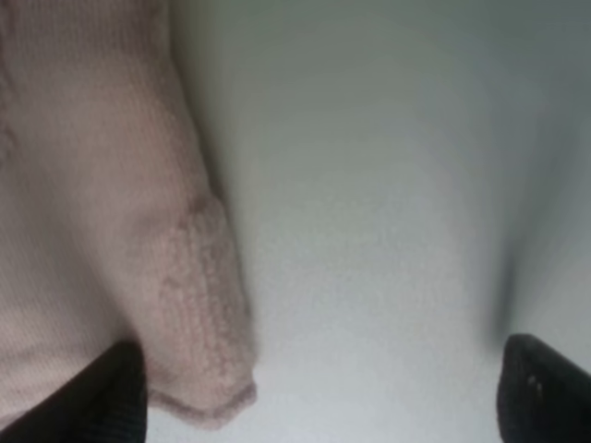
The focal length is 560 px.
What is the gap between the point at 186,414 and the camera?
0.14 meters

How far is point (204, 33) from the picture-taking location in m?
0.10

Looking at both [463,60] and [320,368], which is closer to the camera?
[463,60]

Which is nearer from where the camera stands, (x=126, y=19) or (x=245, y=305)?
(x=126, y=19)

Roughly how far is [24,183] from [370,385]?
8.8cm

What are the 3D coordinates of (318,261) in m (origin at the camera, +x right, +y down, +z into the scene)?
(0.005, 0.009, 0.121)

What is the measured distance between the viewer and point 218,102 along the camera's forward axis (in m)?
0.11

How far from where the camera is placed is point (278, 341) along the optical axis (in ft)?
0.43

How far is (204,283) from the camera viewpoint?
118 mm

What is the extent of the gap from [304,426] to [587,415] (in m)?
0.08

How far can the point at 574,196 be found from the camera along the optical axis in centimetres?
11.3

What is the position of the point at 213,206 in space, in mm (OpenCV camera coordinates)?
(-16, -3, 113)

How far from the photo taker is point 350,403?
5.39 inches

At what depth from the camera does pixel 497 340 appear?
0.420ft

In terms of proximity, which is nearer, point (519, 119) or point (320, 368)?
point (519, 119)

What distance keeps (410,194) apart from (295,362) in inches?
1.92

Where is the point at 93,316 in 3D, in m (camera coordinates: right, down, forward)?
(-0.044, 0.021, 0.124)

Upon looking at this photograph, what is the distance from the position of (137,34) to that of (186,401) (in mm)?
83

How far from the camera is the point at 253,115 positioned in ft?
0.35

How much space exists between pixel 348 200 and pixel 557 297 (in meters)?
0.05
